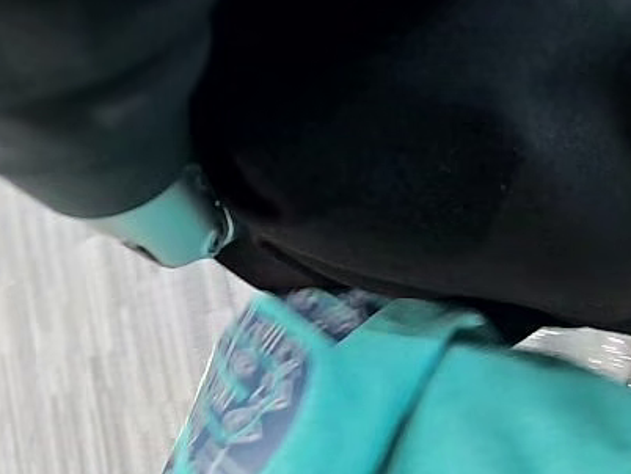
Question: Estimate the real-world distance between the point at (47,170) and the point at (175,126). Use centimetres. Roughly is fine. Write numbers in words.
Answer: Two centimetres

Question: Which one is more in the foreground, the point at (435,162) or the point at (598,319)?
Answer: The point at (435,162)

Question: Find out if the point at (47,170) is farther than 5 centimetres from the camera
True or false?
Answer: True

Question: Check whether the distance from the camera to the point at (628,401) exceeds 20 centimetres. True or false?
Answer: False

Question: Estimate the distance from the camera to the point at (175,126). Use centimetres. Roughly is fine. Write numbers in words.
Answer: Eight centimetres

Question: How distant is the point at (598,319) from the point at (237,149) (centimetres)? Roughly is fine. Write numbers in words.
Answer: Nine centimetres

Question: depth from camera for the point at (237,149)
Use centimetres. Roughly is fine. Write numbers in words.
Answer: Nine centimetres

